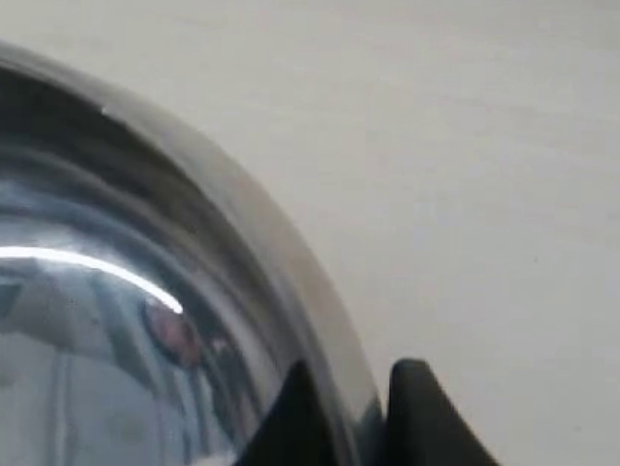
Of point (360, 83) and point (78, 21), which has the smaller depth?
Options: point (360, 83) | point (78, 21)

point (360, 83)

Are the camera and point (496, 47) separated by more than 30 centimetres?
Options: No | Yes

No

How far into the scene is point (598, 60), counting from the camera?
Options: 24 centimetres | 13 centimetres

13 centimetres

